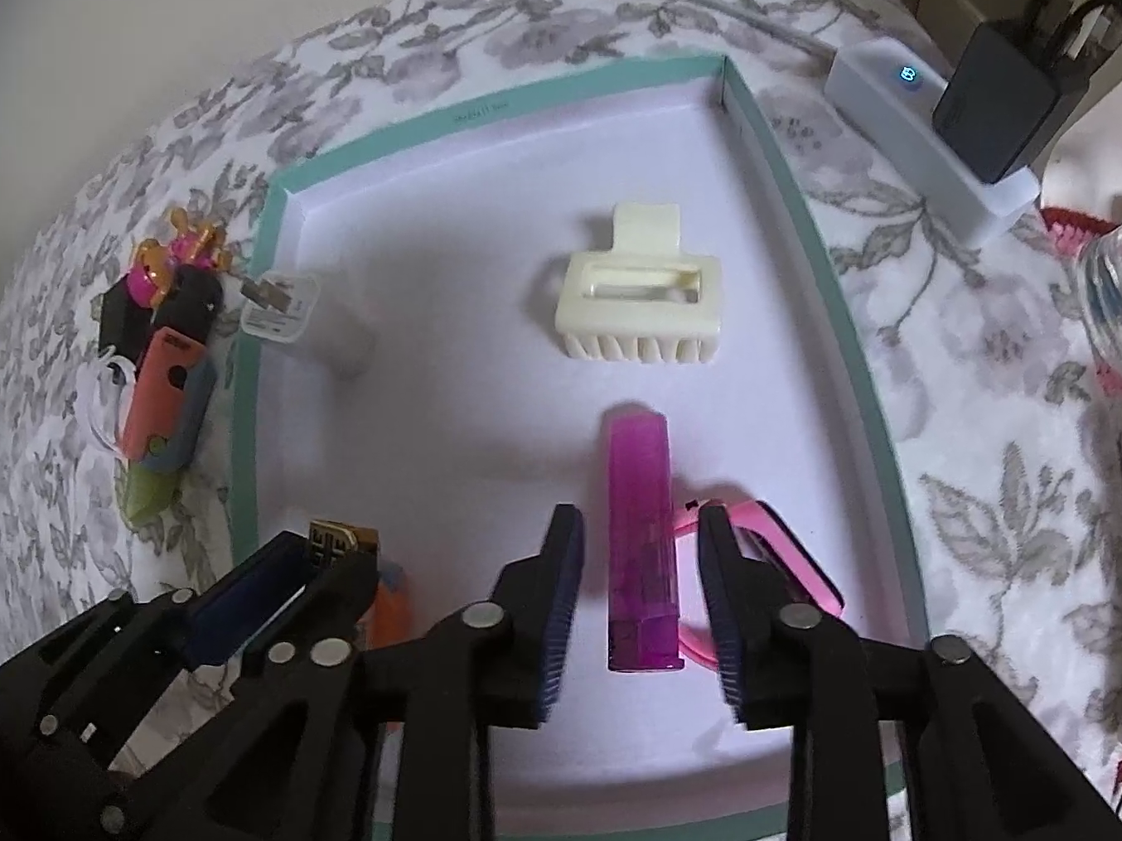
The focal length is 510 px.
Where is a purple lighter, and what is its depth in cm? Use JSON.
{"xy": [641, 596], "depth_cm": 12.9}
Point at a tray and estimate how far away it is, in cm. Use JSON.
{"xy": [448, 222], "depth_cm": 20.9}
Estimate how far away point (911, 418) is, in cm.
17.2
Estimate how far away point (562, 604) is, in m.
0.091
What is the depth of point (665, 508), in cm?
14.6
